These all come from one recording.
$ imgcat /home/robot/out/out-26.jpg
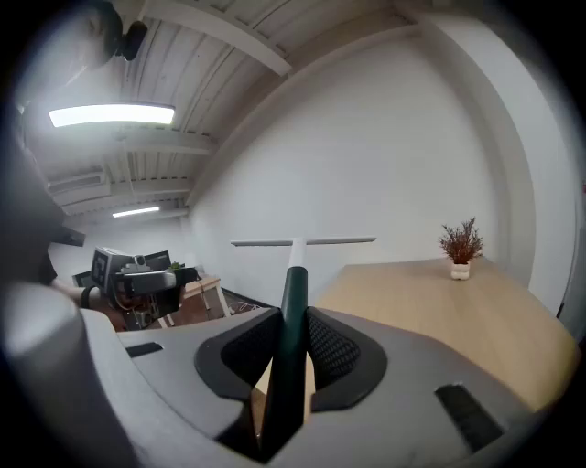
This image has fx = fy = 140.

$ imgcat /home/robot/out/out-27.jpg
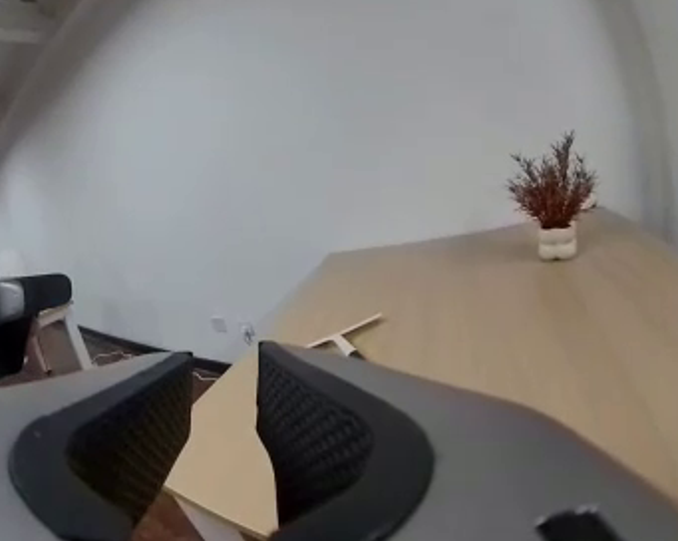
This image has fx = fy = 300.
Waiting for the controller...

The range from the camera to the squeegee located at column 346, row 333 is 66.6 cm.
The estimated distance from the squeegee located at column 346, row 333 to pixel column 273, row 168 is 76.8 cm.
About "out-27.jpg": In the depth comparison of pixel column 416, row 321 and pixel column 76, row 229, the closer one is pixel column 416, row 321.
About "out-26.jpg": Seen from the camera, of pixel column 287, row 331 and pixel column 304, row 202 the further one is pixel column 304, row 202.
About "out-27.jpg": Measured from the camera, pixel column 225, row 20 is 89.4 cm away.
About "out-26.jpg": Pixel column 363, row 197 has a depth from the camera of 90.6 cm.
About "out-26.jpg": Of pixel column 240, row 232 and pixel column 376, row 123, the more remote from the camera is pixel column 240, row 232.
